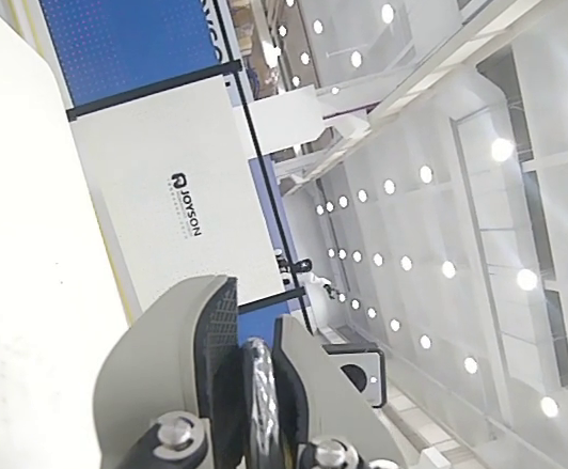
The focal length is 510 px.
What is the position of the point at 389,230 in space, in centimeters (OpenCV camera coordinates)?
(146.7, -4.8, 730.8)

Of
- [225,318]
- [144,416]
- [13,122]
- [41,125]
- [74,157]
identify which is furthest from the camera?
[74,157]

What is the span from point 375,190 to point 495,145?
2.14 m

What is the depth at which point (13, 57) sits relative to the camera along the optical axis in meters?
0.57

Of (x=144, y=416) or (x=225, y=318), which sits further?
(x=225, y=318)

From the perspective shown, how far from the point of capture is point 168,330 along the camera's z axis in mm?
114

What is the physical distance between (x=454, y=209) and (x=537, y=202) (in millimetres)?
1166

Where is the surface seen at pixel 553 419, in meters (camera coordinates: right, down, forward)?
(2.865, 1.925, 5.166)

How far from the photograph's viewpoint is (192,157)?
334.5cm

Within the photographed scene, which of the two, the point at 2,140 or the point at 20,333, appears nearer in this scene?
the point at 20,333

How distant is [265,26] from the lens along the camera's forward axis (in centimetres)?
752.9

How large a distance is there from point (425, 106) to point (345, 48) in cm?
152.7

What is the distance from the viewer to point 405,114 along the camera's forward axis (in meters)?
6.69

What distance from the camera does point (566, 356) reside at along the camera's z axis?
16.337ft

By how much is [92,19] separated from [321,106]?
3460 mm

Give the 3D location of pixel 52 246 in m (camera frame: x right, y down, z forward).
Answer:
(-0.233, 0.011, 0.509)

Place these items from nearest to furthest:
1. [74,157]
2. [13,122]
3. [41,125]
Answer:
1. [13,122]
2. [41,125]
3. [74,157]

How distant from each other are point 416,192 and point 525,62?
2.16m

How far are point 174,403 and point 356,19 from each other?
23.939ft

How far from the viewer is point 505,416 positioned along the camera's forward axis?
585.6 cm

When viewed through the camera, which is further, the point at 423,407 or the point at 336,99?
the point at 423,407

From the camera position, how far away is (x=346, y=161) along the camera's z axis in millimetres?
7657

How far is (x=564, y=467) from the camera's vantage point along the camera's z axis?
5.08 meters
